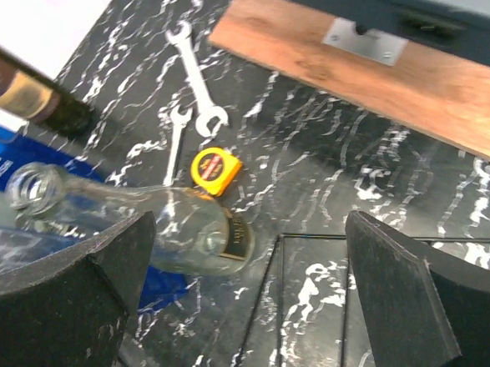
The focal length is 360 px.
TCP lateral offset to the wooden board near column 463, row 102 (centimetres; positive means right) ... 25.4
the wooden board ahead of fingertips along the tool axis (centimetres) ... 24.4
